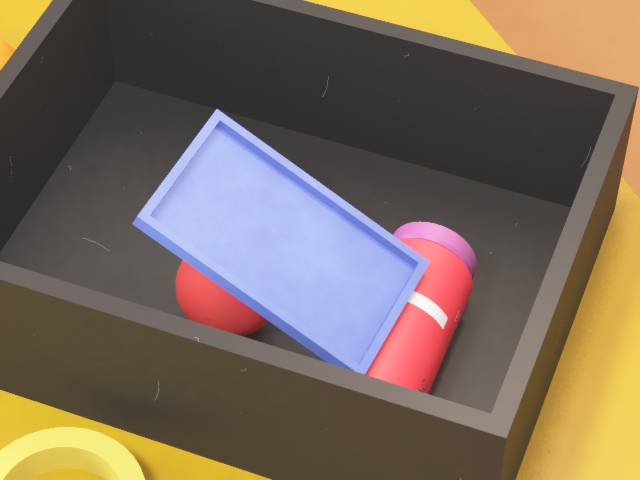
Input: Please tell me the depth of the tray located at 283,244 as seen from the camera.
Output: 104.6 centimeters.
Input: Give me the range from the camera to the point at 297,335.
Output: 101.8 centimeters.
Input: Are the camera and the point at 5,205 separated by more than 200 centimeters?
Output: No.
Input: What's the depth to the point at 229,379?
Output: 99.7 centimeters.
